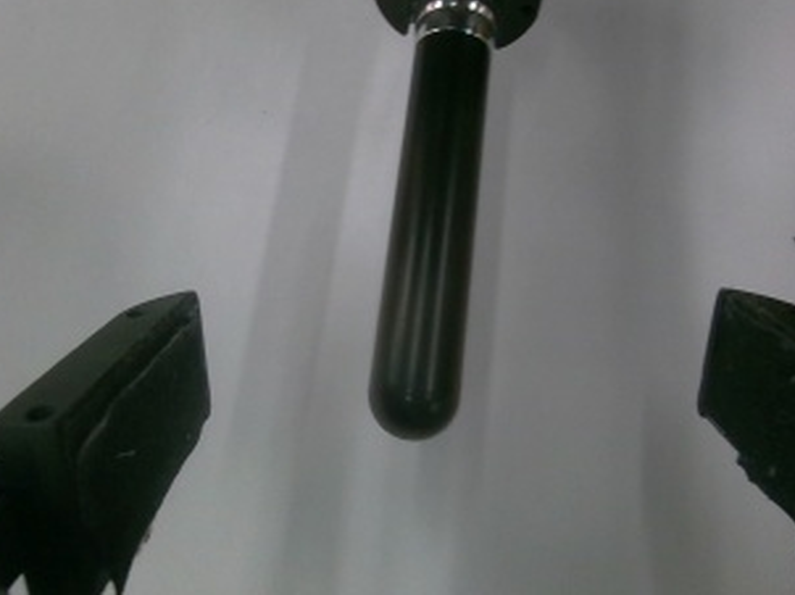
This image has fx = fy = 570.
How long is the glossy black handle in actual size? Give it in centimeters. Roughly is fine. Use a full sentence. The actual length of the glossy black handle is close to 8 centimetres.
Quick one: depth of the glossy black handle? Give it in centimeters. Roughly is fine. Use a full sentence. The camera's distance to the glossy black handle comes out to 10 centimetres.
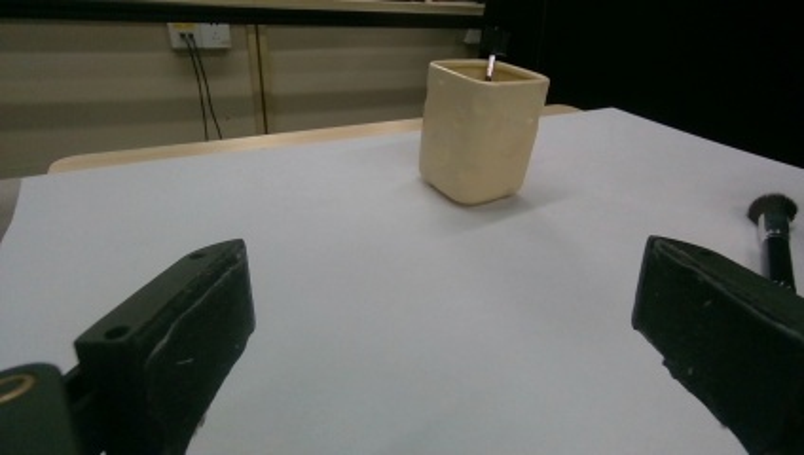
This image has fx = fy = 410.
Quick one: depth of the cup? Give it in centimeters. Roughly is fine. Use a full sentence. The camera's distance to the cup comes out to 31 centimetres.
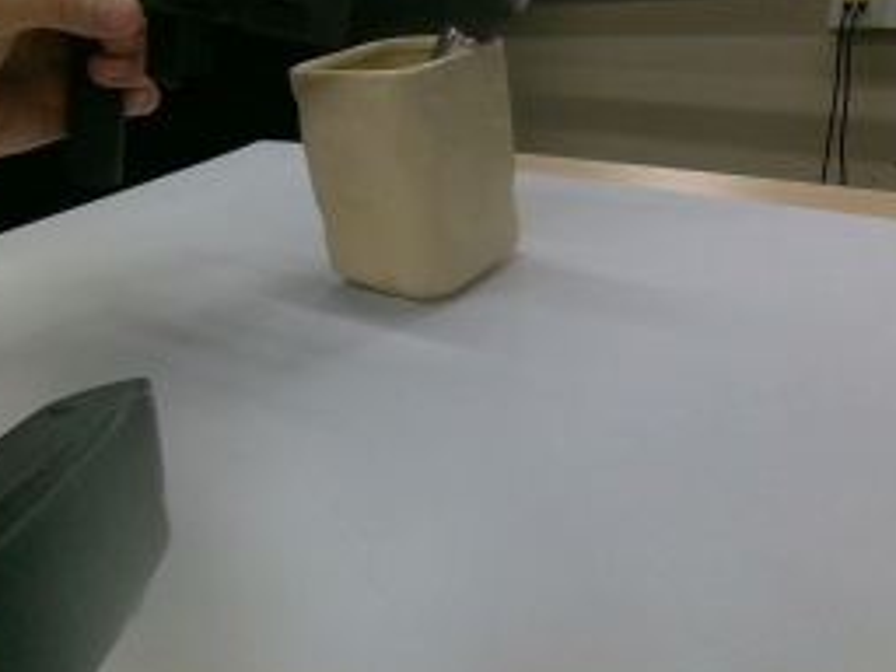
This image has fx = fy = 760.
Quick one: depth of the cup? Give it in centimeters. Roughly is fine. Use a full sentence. The camera's distance to the cup comes out to 32 centimetres.
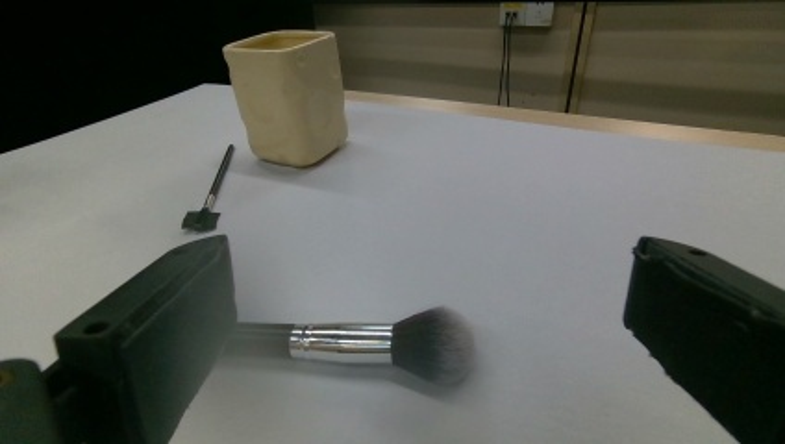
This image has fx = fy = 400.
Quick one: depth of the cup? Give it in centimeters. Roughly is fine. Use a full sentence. The camera's distance to the cup comes out to 32 centimetres.
